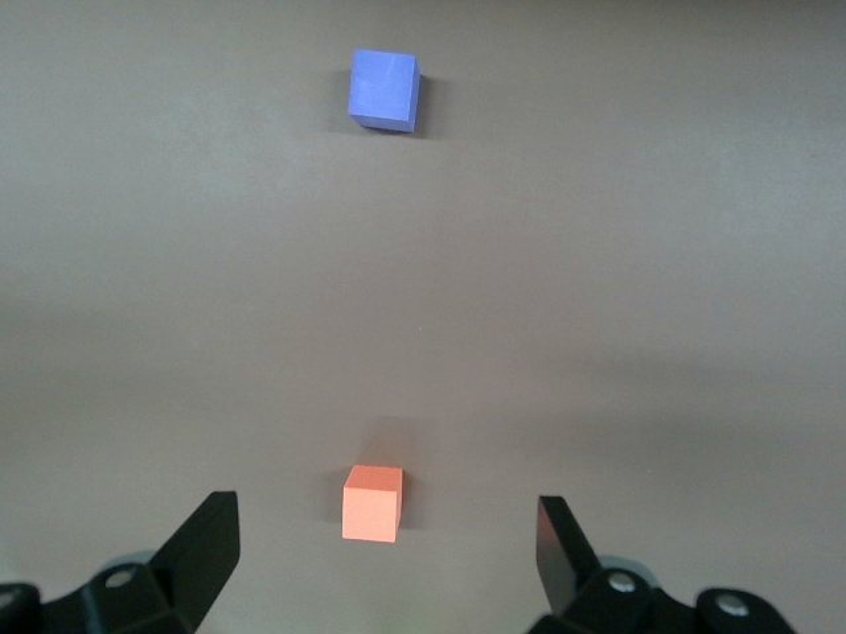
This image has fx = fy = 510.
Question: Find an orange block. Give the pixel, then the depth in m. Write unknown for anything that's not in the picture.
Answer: <372, 501>, 0.573 m

